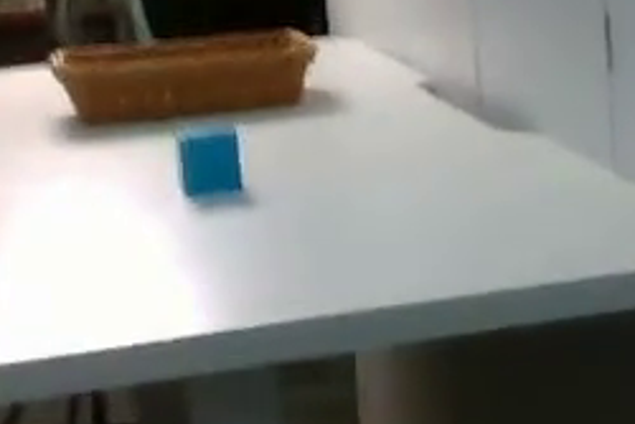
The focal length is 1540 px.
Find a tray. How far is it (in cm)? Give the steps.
Pixel: (234, 72)
Edge pixels: (63, 87), (309, 67)
Span in pixels = sqrt((309 - 63)**2 + (87 - 67)**2) = 247 px
Actual span ~ 27.8 cm
Distance = focal length * actual span / span in pixels = 1540 * 27.8 / 247 = 173.3 cm
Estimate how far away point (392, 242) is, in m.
1.145
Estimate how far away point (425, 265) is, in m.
1.078
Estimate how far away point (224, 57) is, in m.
1.773
